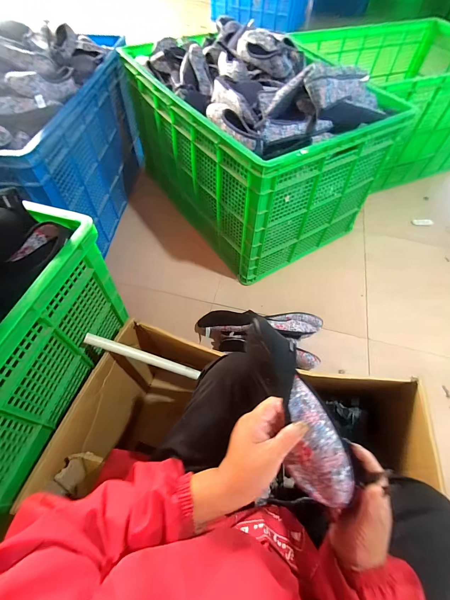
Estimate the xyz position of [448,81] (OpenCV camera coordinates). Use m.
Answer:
(0.919, -0.901, 1.149)

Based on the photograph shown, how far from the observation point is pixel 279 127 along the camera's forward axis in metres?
0.815

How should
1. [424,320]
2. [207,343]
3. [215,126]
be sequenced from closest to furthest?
[215,126], [207,343], [424,320]

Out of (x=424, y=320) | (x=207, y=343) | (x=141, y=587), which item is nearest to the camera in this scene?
(x=141, y=587)

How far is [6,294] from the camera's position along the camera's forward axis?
533 mm

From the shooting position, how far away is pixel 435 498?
48.1 cm

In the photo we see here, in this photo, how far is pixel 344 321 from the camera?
3.398ft

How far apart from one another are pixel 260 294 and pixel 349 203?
1.710 feet

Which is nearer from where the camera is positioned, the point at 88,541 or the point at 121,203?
the point at 88,541

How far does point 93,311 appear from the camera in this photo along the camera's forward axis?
0.683 m

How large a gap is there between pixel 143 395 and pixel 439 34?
2.574 metres

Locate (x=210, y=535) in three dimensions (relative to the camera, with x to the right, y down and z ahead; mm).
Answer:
(-17, 265, 315)

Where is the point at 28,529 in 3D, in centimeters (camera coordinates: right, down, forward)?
(-18.9, 22.1, 26.9)

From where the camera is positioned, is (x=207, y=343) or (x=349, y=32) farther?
(x=349, y=32)

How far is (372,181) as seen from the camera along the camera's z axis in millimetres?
1122

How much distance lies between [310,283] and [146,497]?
98.8 cm

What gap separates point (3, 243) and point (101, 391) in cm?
38.3

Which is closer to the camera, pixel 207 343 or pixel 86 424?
pixel 86 424

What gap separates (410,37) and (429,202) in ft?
3.478

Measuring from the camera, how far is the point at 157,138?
120.7 centimetres

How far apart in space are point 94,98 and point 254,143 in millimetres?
693

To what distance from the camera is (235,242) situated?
1.074 m

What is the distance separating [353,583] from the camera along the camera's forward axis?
31.6cm
